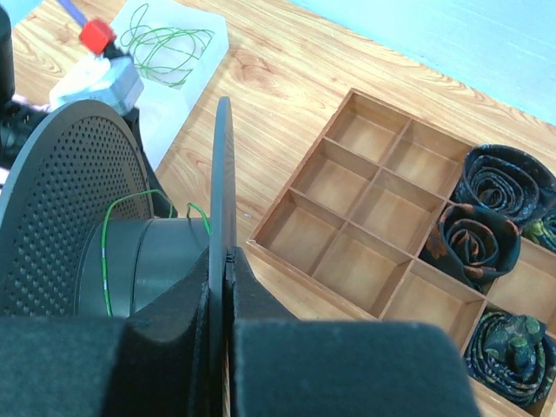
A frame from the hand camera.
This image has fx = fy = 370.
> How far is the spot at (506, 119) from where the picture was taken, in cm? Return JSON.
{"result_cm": 55.7}
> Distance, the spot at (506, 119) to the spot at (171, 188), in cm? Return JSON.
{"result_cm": 48.4}
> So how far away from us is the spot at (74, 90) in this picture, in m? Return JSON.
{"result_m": 0.236}
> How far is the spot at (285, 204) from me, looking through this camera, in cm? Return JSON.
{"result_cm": 49.6}
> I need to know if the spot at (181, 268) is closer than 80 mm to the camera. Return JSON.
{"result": false}
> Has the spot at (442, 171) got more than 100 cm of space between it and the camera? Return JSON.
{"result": false}
